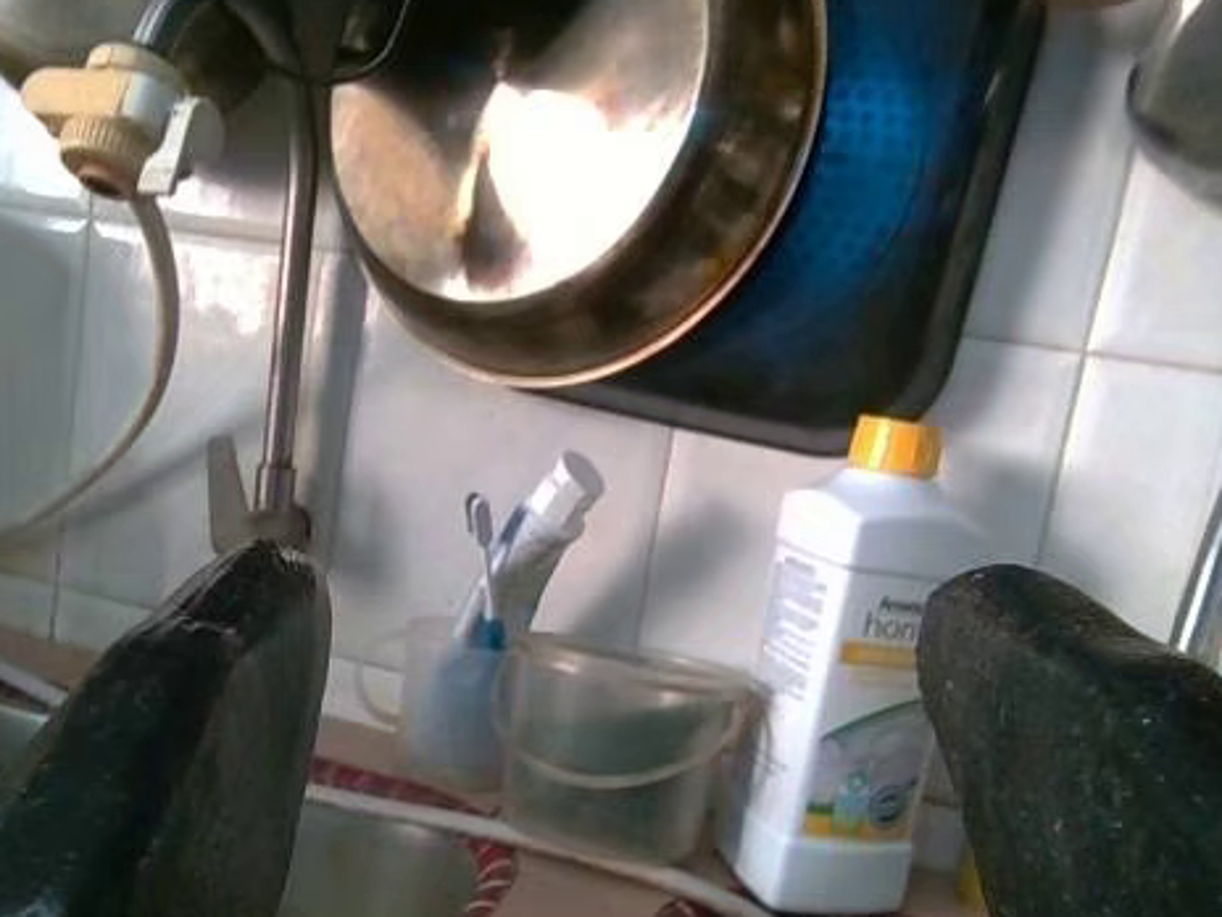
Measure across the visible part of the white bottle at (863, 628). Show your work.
Real size ≈ 22.6 cm
Opposite edges: (805, 909), (907, 422)
Size in pixels = √((907 − 805)² + (909 − 422)²) = 498 px
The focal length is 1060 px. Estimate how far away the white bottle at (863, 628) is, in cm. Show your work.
Depth = focal length × real size / size in pixels = 1060 × 22.6 / 498 = 48.1 cm
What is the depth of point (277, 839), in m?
0.085
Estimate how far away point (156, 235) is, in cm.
50.8
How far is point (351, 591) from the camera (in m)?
0.637
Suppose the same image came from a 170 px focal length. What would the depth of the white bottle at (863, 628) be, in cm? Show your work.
Depth = focal length × real size / size in pixels = 170 × 22.6 / 498 = 7.7 cm
